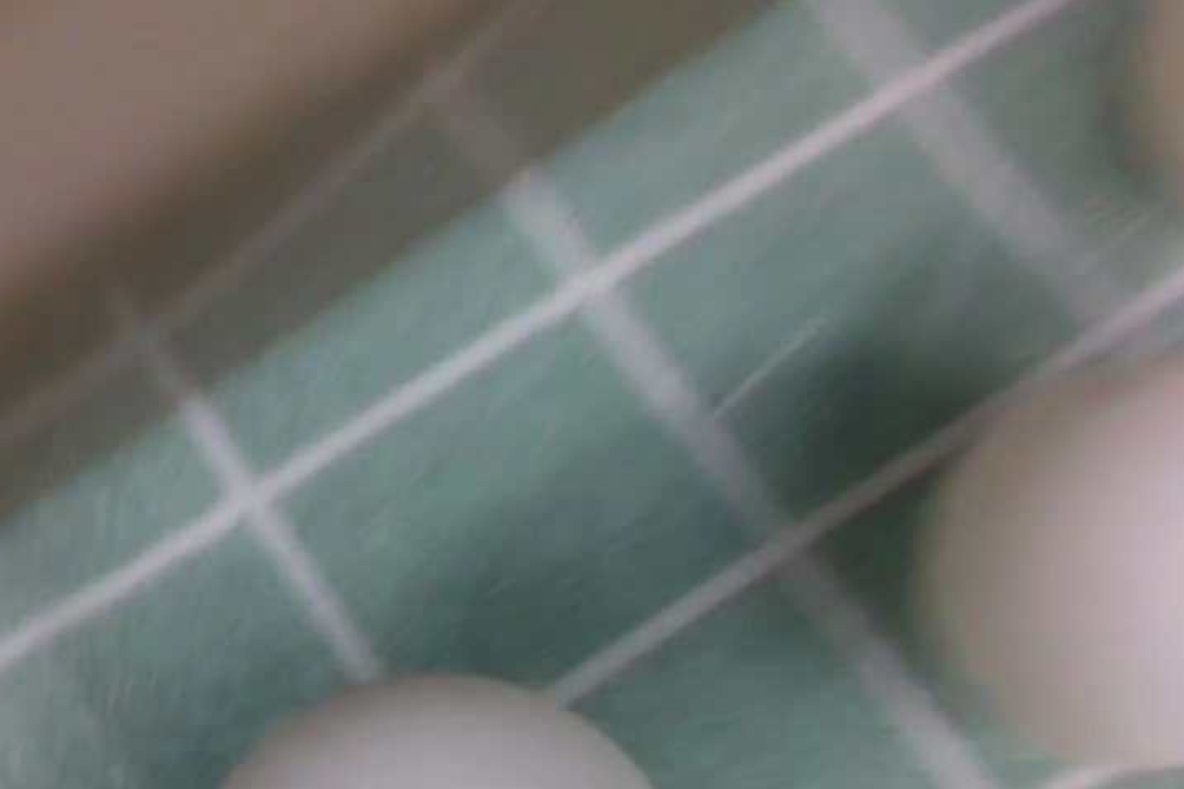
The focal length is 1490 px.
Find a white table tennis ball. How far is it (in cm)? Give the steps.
Location: (1150, 543)
Edge pixels: (1150, 364), (1150, 765)
Size in the image = 765 - 364 = 401 px
Real size ≈ 3.8 cm
Distance from the camera = focal length · real size / size in the image = 1490 · 3.8 / 401 = 14.1 cm
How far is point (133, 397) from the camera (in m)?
0.17
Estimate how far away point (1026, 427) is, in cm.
14.7
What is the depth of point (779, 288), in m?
0.18
